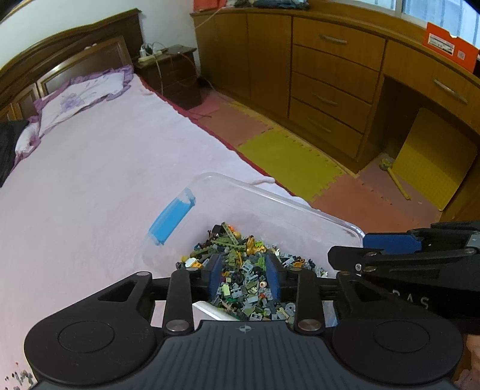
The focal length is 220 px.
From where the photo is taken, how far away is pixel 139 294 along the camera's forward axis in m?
0.072

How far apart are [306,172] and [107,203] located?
95.2cm

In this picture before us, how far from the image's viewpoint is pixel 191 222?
14.55 inches

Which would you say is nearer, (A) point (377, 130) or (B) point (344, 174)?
(A) point (377, 130)

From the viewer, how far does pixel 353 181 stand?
3.586 ft

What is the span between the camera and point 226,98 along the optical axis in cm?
170.8

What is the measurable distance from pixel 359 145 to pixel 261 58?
0.771m

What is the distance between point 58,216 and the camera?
1.611ft

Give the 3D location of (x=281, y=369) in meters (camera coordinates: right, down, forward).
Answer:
(0.008, 0.038, 0.042)

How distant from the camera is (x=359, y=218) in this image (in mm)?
956

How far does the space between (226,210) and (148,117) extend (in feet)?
2.017

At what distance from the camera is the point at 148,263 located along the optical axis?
27.6cm

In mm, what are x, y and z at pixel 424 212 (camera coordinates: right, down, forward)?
(971, 34, 939)

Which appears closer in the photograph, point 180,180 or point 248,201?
point 248,201

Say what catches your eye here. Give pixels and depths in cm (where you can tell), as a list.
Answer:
- clear plastic bin (270,201)
- blue handle (173,220): 33.2 cm

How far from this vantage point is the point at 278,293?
0.307ft

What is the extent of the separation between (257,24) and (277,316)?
54.36 inches

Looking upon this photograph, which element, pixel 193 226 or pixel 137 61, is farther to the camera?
pixel 137 61
